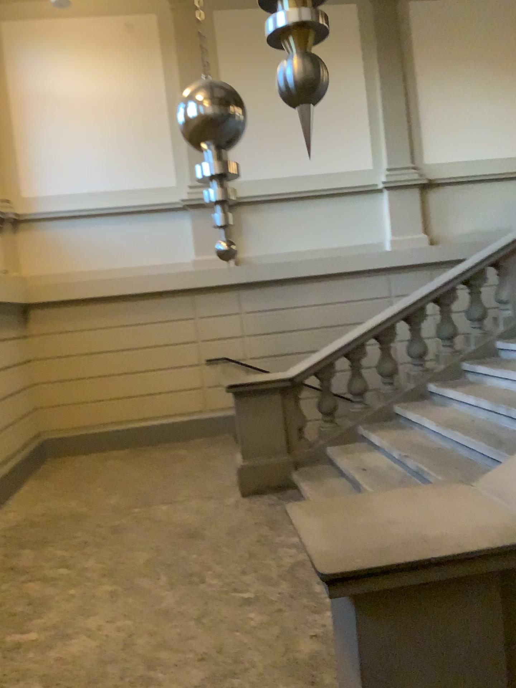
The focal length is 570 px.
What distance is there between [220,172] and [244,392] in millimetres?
1858

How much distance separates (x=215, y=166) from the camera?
185 inches

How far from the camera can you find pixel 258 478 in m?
4.83

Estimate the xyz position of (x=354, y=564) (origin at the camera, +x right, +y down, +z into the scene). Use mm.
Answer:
(234, 544, 1369)

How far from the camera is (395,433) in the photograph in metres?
4.84

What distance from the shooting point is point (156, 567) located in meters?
3.66

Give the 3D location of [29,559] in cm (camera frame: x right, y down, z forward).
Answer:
(-158, 154, 398)

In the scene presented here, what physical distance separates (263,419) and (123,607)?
208 centimetres

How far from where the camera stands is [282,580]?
10.8 ft

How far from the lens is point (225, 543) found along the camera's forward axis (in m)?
3.91

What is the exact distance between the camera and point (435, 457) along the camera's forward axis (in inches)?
153

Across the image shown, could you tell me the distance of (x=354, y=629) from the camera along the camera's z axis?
4.85 ft

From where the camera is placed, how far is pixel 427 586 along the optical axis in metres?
1.48

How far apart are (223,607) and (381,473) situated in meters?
1.59

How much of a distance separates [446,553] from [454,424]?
3026 mm

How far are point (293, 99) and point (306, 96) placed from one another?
4 centimetres

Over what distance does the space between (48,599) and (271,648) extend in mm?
1474

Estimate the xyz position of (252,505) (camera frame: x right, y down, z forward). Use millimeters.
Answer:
(-34, 1351, 4594)
